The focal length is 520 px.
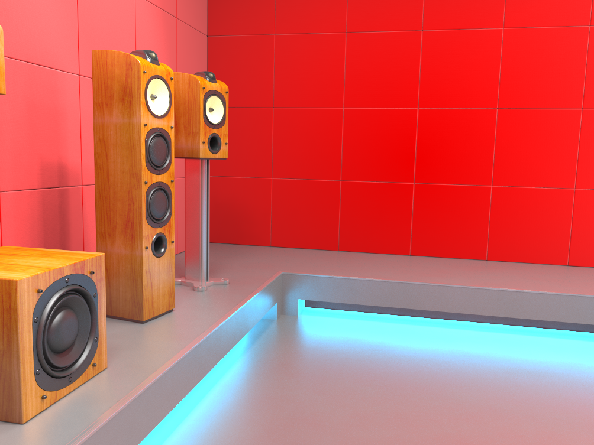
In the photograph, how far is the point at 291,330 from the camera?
2770 mm

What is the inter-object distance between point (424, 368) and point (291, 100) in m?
2.12

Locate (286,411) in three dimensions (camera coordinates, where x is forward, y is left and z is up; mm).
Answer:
(1887, 37, -679)

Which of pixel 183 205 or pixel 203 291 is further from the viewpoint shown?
pixel 183 205

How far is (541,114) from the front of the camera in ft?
11.0

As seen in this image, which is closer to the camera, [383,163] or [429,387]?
[429,387]

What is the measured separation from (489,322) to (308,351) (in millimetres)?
1156

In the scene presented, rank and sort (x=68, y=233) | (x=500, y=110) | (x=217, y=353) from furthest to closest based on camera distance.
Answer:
(x=500, y=110), (x=68, y=233), (x=217, y=353)

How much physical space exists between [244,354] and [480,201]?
1.96 m

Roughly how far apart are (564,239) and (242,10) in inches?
105

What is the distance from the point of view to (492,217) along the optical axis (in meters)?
3.47

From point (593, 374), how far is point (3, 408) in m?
2.25

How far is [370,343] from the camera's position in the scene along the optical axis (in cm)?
260

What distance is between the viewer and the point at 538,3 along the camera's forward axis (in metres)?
3.27

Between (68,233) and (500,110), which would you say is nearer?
(68,233)

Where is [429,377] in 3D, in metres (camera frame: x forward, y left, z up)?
(2.21, -0.56, -0.65)

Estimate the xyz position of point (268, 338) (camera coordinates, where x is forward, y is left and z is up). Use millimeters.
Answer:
(2625, 141, -584)

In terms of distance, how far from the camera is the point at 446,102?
346 cm

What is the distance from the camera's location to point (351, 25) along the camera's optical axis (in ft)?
11.6

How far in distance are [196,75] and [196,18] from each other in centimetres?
126

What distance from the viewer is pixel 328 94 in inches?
142

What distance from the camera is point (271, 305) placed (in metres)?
2.80

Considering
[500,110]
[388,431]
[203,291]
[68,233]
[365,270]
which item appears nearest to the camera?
[388,431]
